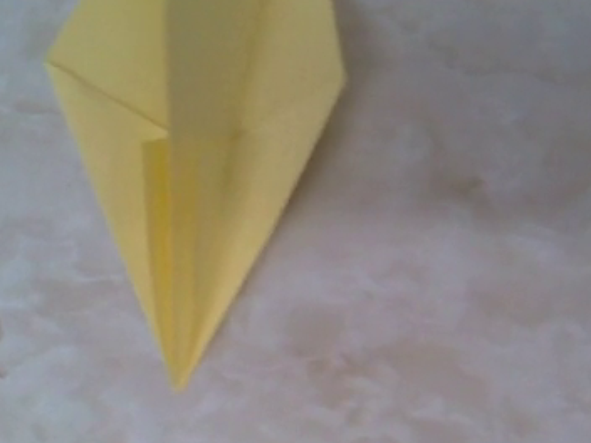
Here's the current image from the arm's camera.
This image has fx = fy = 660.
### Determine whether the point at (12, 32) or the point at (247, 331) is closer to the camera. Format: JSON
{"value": "point at (247, 331)"}

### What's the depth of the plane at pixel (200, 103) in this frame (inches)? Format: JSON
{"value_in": 10.3}

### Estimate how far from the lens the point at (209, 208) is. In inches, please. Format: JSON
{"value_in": 10.2}

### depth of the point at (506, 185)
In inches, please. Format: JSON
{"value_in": 10.0}

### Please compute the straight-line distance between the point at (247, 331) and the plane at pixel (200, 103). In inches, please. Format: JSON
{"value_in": 3.5}

